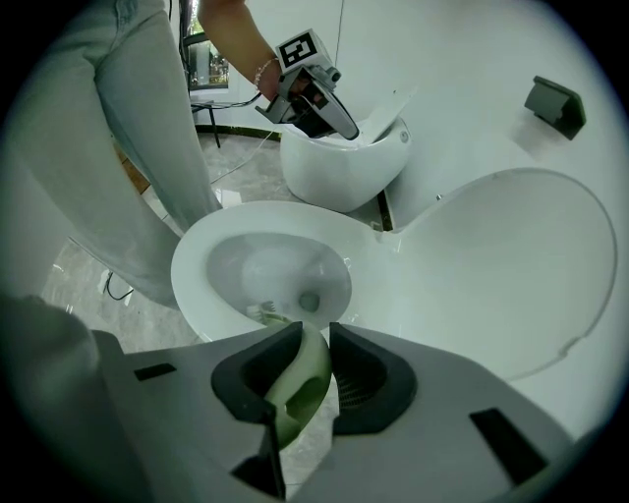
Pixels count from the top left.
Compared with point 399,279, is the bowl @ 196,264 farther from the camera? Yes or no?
no
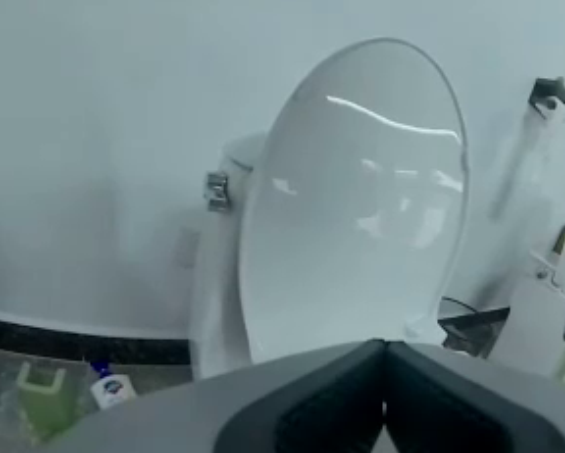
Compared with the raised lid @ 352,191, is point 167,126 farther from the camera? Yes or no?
yes
